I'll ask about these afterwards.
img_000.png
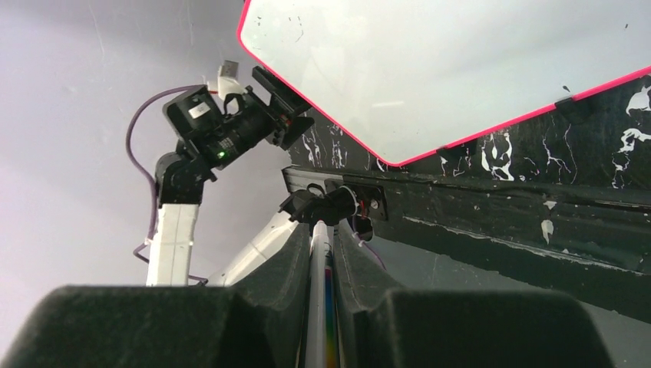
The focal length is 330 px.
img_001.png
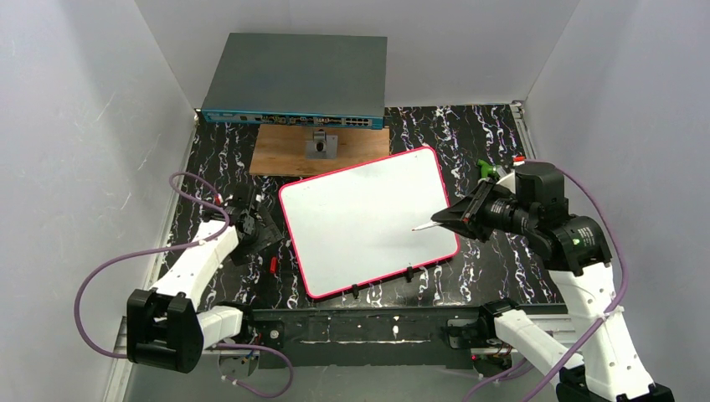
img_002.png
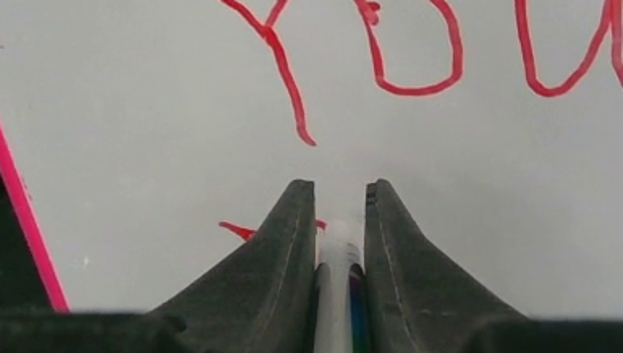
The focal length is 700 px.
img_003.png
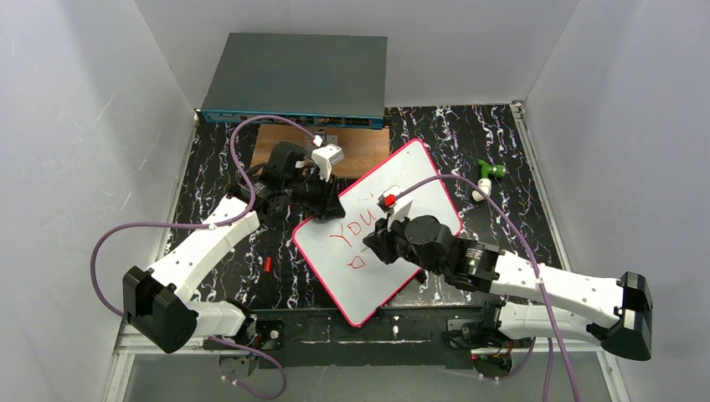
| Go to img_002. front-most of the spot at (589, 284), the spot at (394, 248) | the spot at (394, 248) |
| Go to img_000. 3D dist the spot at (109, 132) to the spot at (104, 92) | 8.6 cm |
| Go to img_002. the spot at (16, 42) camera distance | 21.0 cm |
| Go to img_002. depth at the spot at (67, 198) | 23.9 cm |
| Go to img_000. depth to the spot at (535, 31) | 25.6 cm |
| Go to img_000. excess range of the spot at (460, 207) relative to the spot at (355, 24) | 14.0 cm |
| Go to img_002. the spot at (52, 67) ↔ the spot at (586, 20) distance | 15.3 cm |
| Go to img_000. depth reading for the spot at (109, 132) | 73.2 cm |
